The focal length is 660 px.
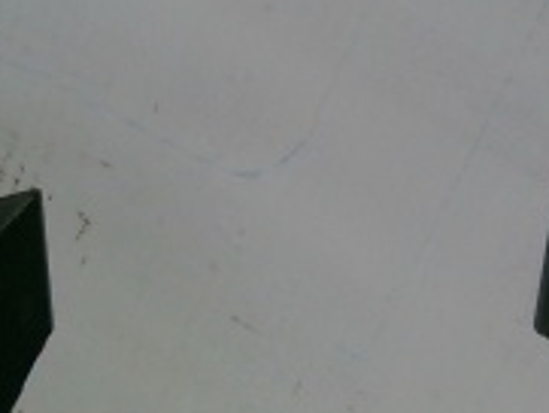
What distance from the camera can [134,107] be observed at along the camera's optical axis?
331 mm

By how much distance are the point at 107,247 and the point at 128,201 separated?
0.026 m

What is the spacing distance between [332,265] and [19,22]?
0.207 metres

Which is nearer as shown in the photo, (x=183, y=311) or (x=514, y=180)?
(x=514, y=180)

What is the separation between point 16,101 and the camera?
34.0 centimetres

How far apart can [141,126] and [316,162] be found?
91mm

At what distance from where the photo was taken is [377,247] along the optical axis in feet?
1.032

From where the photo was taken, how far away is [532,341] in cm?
30.6

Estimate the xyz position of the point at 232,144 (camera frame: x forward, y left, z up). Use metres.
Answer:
(0.324, 0.021, 0.031)

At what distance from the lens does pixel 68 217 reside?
0.338 m

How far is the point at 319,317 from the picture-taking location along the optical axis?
12.58 inches

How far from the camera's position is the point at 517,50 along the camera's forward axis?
0.996 ft

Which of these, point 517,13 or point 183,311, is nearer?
point 517,13

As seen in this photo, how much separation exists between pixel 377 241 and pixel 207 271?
0.276 feet

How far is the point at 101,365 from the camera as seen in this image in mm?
337

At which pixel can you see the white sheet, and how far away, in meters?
(229, 56), 0.323 meters

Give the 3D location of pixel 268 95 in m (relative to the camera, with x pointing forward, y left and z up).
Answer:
(0.321, 0.004, 0.054)
